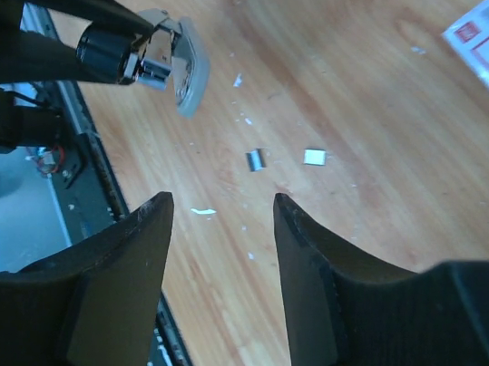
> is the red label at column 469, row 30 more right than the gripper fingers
yes
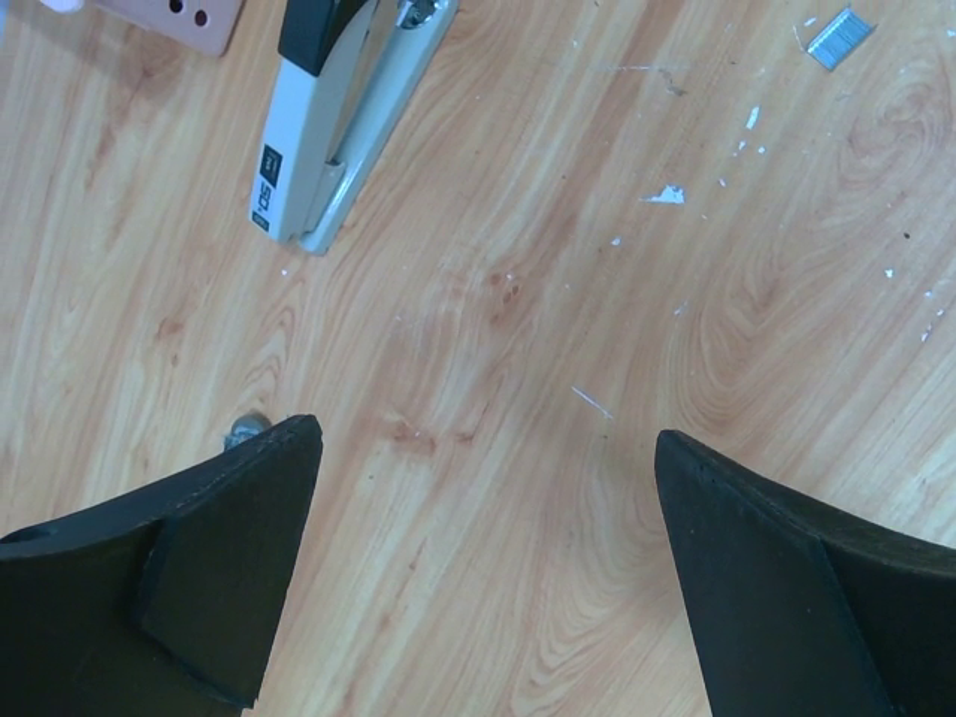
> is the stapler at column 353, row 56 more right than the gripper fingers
no
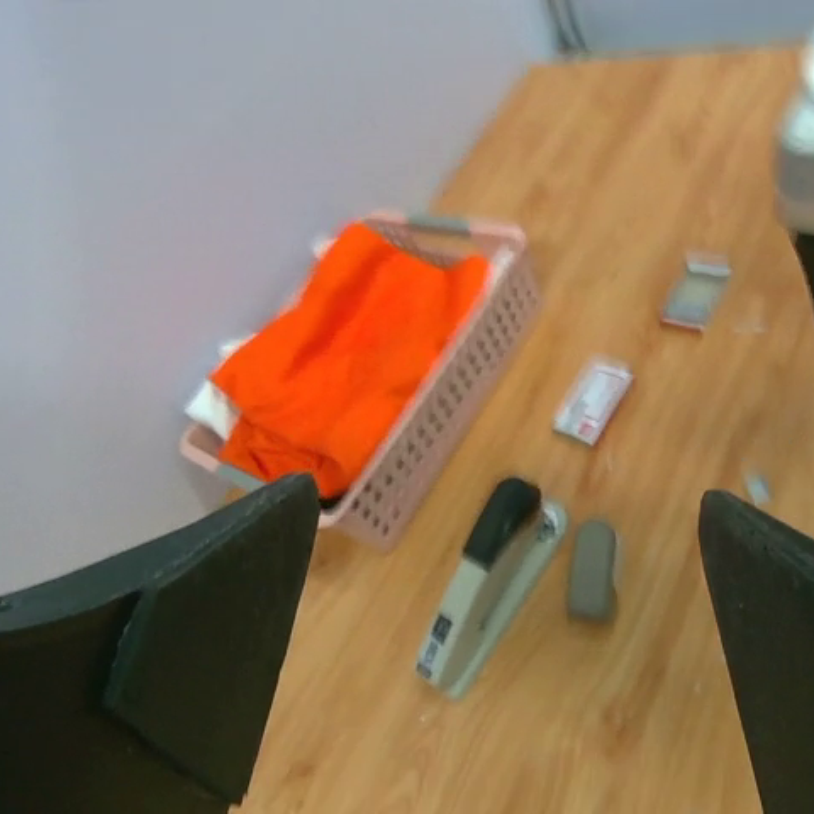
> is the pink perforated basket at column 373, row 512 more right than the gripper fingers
no
